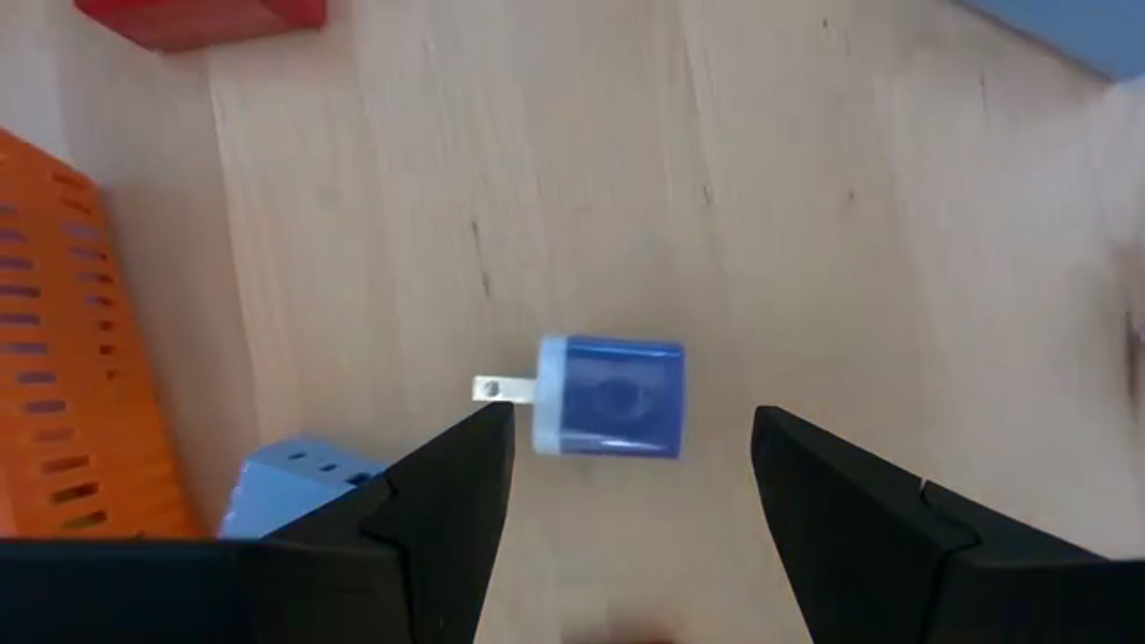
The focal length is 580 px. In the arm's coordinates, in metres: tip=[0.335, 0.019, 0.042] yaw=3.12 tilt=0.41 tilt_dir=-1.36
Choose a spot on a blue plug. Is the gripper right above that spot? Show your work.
Blue plug: at (609, 398)
Where the gripper would land: (633, 417)
Offset right in the picture ≈ -0.005 m
Offset up in the picture ≈ 0.004 m
Picture right, in the arm's axes = (cos(yaw), sin(yaw)) = (cos(3.12), sin(3.12)) = (-1.000, 0.022)
Picture up, in the arm's axes = (-sin(yaw), cos(yaw)) = (-0.022, -1.000)
Move = offset right × picture right + offset up × picture up = -0.005 × (-1.000, 0.022) + 0.004 × (-0.022, -1.000) = (0.005, -0.004) m
Target = tip + move = (0.335, 0.019) + (0.005, -0.004) = (0.340, 0.015) m
Length of the move = √(0.005² + (-0.004)²) = 0.006 m
Lined up (within 0.02 m)? 0.006 < 0.02, so yes
